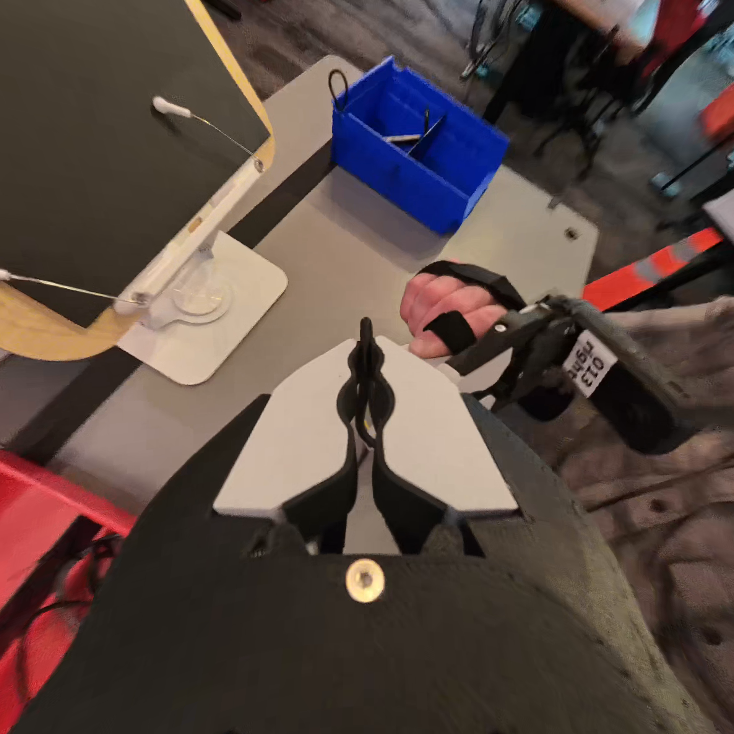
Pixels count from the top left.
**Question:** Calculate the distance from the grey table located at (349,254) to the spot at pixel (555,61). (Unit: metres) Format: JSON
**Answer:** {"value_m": 2.617}

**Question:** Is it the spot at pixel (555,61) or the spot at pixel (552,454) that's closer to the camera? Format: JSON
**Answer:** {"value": "spot at pixel (552,454)"}

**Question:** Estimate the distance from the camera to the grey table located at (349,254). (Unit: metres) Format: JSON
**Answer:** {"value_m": 0.540}

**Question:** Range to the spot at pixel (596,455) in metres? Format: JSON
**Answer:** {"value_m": 0.398}

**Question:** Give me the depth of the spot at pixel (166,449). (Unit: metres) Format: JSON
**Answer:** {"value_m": 0.377}

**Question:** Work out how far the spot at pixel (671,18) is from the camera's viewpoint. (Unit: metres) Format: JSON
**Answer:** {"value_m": 1.514}

